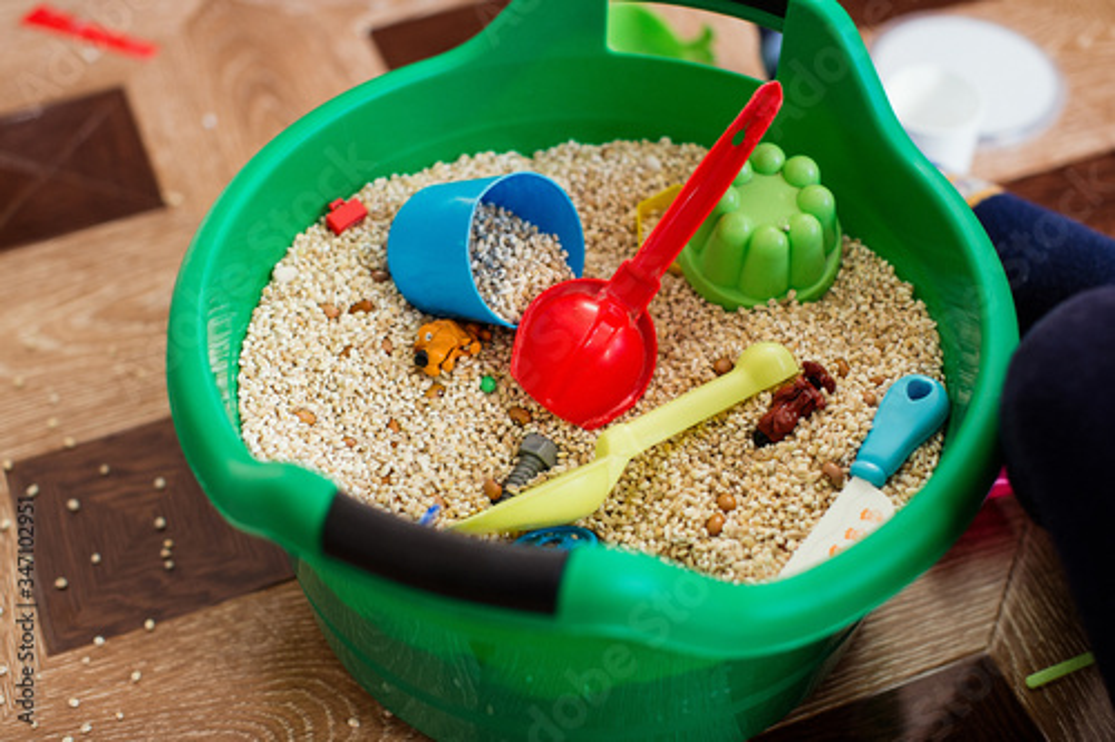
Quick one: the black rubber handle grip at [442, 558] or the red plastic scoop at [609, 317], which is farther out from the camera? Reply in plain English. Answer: Depth comparison of the red plastic scoop at [609, 317] and the black rubber handle grip at [442, 558]: the farther is the red plastic scoop.
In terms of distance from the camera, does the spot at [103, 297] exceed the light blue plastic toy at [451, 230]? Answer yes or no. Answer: Yes
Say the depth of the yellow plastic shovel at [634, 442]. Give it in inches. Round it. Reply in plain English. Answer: The distance from the camera to the yellow plastic shovel at [634, 442] is 36 inches.
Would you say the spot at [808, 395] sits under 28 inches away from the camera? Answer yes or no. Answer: No
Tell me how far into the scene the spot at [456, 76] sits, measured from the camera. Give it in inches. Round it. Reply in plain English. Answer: The range from the camera to the spot at [456, 76] is 40 inches.
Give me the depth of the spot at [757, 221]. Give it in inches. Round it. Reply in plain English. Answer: From the viewpoint of this photo, the spot at [757, 221] is 38 inches away.
